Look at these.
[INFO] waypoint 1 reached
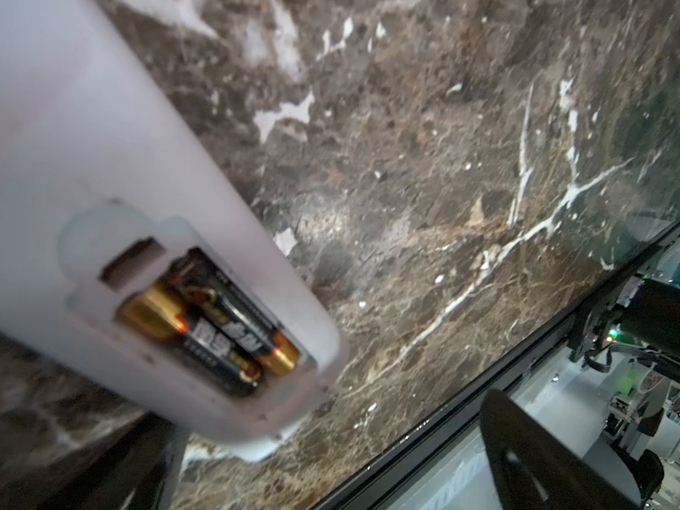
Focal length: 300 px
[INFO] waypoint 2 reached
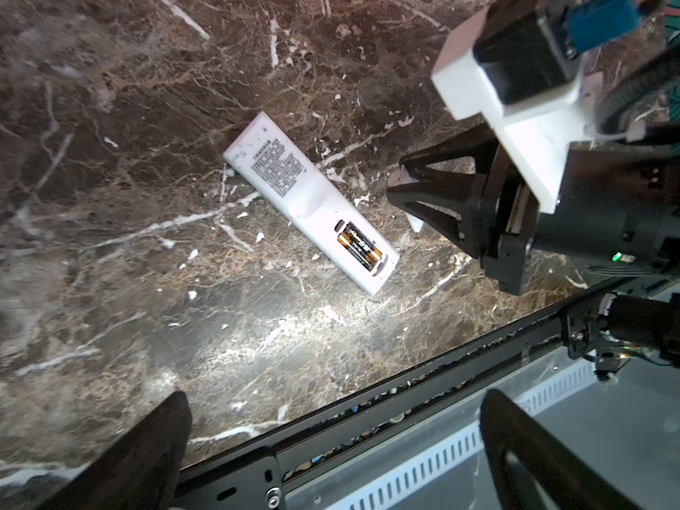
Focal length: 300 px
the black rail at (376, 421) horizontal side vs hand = Right.
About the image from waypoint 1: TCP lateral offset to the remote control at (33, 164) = Left 4.8 cm.
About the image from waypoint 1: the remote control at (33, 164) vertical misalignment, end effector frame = Up 7.6 cm.
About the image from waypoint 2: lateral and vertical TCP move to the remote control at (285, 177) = Left 3.7 cm, up 1.7 cm.
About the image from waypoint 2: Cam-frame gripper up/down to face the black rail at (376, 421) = Down.
